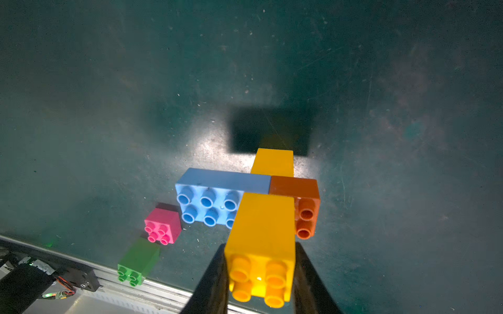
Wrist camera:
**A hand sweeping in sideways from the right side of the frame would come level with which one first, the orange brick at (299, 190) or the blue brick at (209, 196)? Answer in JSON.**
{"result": "the orange brick"}

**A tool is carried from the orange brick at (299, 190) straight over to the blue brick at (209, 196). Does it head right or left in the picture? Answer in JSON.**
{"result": "left"}

